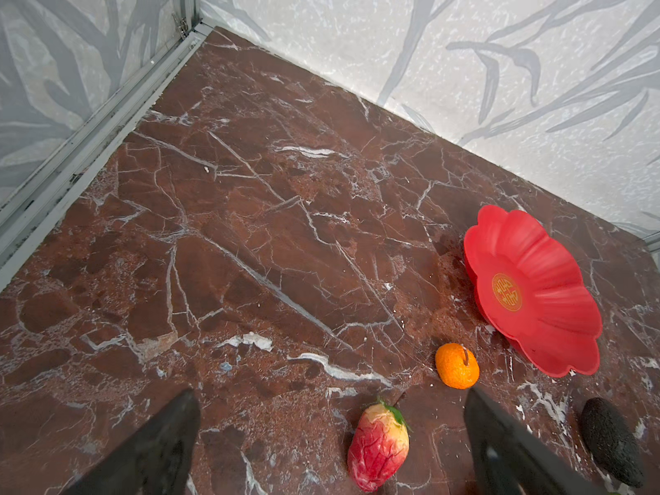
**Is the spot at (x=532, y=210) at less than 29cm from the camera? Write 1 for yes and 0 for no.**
0

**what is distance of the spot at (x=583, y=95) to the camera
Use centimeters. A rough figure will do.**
51cm

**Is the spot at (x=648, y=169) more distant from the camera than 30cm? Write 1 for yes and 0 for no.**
1

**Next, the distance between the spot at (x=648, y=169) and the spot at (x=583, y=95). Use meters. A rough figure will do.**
0.26m

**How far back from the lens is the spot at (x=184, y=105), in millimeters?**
393mm

